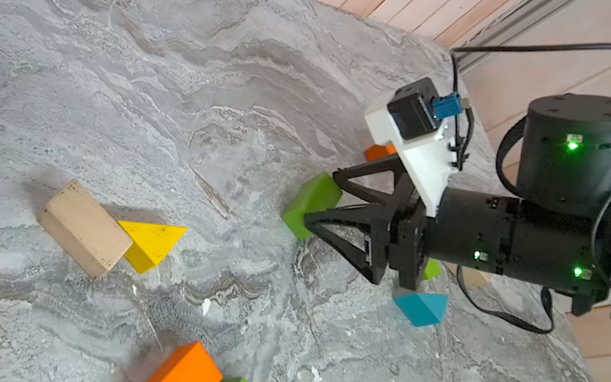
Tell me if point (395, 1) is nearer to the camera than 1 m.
Yep

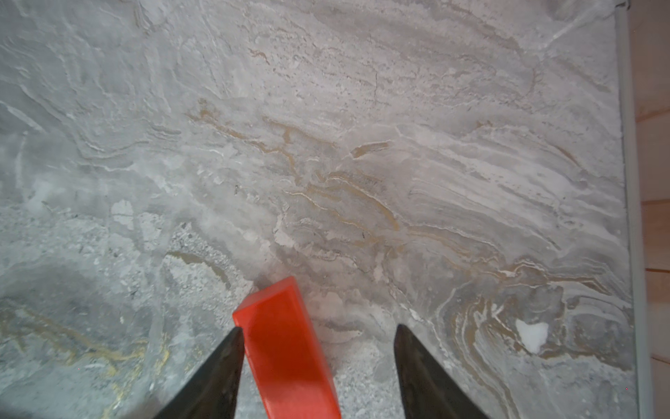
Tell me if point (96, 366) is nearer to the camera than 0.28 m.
Yep

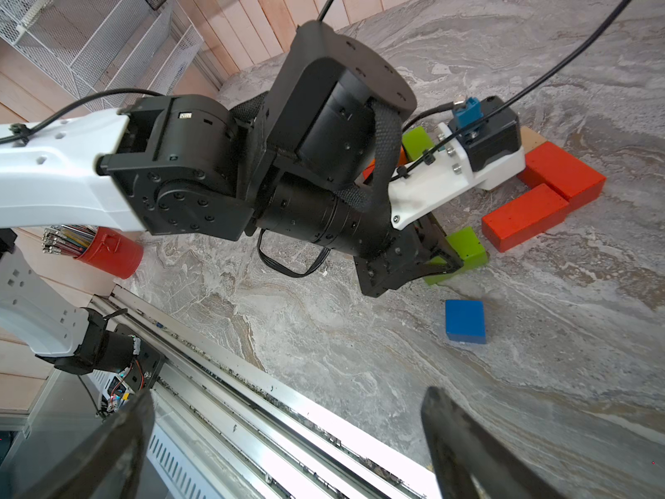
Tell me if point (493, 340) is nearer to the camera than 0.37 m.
Yep

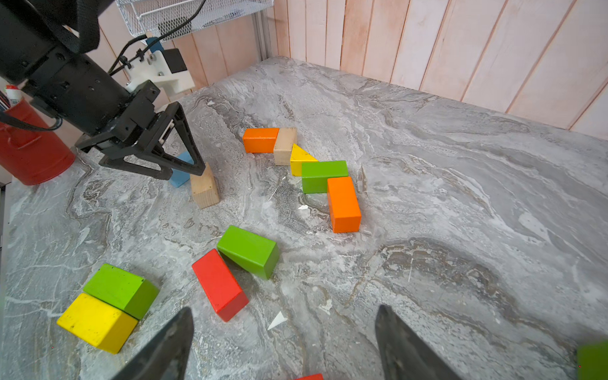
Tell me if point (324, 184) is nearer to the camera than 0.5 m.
Yep

